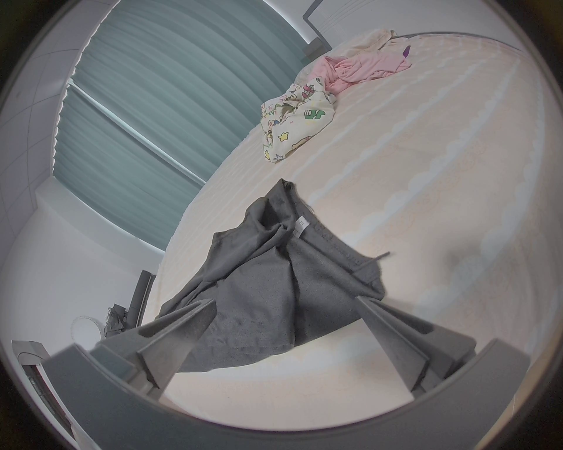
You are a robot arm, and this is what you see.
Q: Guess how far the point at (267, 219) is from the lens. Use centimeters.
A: 19.7
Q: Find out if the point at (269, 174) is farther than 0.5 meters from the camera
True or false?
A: false
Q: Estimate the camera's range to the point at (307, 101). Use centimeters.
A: 27.3
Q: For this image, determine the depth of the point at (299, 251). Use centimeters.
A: 15.0
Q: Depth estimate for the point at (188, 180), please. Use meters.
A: 1.589
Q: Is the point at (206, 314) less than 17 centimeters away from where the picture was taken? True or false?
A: true
